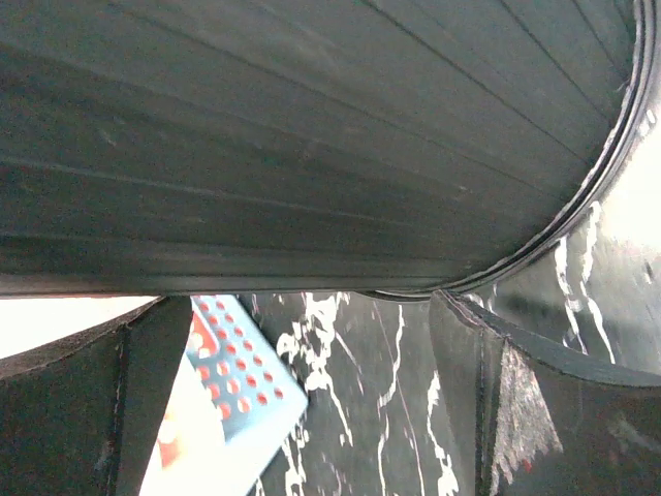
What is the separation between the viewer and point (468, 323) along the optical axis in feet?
0.36

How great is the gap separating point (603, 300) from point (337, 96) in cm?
15.8

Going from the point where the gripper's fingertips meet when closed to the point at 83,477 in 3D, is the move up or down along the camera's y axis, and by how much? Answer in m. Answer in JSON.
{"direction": "down", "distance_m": 0.029}

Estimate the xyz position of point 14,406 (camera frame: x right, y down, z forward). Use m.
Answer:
(-0.049, 0.024, 0.062)

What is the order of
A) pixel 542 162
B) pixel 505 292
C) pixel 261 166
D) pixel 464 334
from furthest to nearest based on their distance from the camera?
pixel 505 292
pixel 542 162
pixel 464 334
pixel 261 166

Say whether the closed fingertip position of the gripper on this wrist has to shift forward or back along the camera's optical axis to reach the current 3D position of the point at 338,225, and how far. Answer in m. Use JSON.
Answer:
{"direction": "back", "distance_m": 0.034}

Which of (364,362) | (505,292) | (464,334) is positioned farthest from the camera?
(364,362)

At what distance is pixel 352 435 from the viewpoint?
269 millimetres

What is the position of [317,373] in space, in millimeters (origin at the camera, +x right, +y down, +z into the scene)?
(-10, 87, 289)

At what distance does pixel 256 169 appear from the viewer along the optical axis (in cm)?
9.0

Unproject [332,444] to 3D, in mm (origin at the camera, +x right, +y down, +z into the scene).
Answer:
(1, 134, 282)

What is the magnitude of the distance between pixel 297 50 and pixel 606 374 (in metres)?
0.08

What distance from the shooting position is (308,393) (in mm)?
296

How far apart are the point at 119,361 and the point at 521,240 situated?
0.16 m

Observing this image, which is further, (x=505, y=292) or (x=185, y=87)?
(x=505, y=292)

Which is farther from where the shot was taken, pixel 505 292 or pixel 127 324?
pixel 505 292

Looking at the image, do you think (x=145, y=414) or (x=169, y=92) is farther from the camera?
(x=145, y=414)

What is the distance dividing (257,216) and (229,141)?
0.075ft

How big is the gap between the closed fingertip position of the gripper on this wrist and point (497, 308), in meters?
0.11

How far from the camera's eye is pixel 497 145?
0.12m

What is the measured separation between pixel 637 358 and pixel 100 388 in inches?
7.76

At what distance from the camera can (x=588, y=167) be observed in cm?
16.6

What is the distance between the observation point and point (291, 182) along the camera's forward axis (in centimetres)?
9.7

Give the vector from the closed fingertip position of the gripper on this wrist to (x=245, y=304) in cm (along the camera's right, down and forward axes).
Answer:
(-6.4, 2.7, 19.2)

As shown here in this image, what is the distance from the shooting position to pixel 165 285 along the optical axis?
0.10 meters

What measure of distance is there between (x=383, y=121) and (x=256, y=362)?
0.769 feet

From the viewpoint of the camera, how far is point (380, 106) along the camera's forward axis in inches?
3.64
